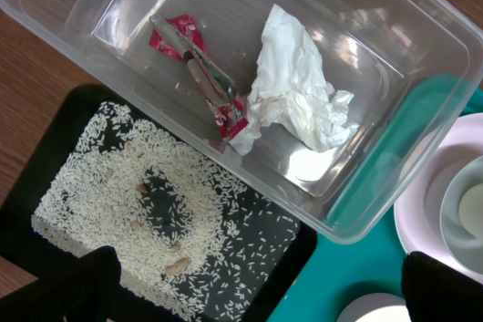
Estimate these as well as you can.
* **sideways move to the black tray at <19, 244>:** 0.259 m left.
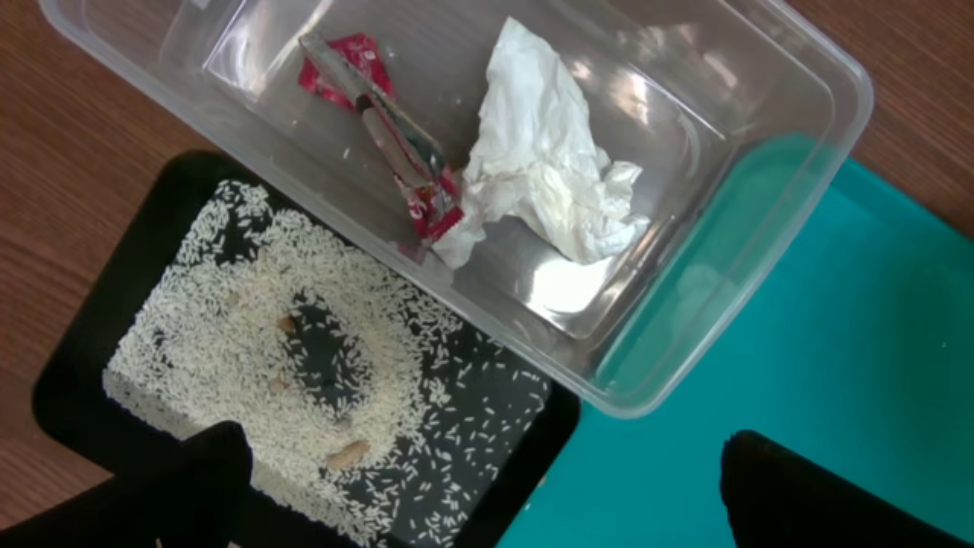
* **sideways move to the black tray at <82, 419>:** 0.246 m left.
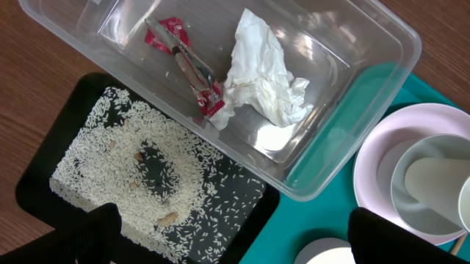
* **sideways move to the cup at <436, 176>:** 0.223 m right.
